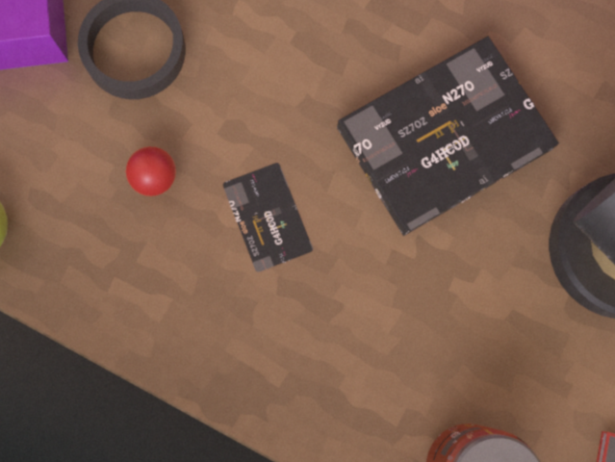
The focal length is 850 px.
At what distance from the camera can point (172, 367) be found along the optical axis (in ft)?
2.36

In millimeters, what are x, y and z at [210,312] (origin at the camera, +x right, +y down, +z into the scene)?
(-84, 70, 727)

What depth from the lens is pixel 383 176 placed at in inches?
28.57

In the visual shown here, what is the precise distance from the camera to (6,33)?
2.306ft

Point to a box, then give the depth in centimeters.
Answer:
(446, 135), 73.3 centimeters

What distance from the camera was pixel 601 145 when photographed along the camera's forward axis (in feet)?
2.50

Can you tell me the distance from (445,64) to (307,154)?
0.471ft

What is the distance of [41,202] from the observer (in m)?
0.74

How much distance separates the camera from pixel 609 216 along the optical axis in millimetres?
619

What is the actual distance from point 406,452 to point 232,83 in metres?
0.36

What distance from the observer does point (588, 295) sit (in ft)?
2.31

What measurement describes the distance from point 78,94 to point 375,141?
0.27 metres

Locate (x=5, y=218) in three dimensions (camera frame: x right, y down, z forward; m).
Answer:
(-0.255, -0.010, 0.707)

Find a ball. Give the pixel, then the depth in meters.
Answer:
(150, 170), 0.704 meters

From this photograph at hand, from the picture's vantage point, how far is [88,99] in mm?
757
